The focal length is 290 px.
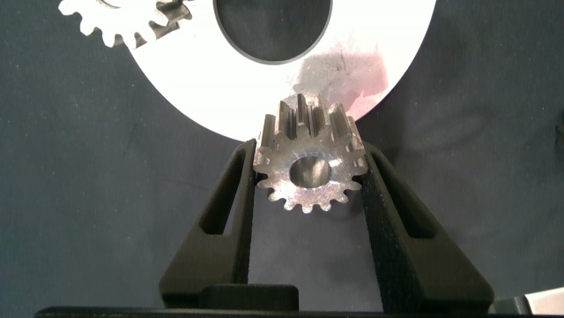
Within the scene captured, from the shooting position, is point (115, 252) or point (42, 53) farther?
point (115, 252)

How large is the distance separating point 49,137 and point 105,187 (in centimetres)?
4.3

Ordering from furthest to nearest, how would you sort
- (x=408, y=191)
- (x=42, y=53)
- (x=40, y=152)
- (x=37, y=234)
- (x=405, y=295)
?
(x=37, y=234)
(x=40, y=152)
(x=42, y=53)
(x=408, y=191)
(x=405, y=295)

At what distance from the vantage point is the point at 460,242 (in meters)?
0.22

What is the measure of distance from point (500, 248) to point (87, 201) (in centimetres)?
30.5

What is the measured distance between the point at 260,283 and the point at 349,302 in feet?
0.28

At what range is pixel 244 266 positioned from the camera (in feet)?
0.27

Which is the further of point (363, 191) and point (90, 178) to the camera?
point (90, 178)

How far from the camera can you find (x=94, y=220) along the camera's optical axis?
203 mm

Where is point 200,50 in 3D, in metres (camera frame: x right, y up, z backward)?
(-0.039, 0.051, -0.136)

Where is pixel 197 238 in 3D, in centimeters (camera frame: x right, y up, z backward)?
(-2.2, -2.1, -7.5)

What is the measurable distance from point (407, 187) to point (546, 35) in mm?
119

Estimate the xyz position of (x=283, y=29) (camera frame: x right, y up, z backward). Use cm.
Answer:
(0.1, 6.0, -13.4)

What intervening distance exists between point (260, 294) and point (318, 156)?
0.05 m

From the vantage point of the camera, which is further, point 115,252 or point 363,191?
point 115,252

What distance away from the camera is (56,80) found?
0.487ft

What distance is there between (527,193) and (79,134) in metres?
0.29

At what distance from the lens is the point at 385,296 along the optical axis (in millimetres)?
88

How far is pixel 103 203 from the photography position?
0.19 m

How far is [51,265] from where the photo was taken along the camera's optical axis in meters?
0.23

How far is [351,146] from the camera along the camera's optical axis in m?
0.10

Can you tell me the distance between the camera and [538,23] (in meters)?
0.14

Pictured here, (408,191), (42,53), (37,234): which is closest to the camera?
(408,191)
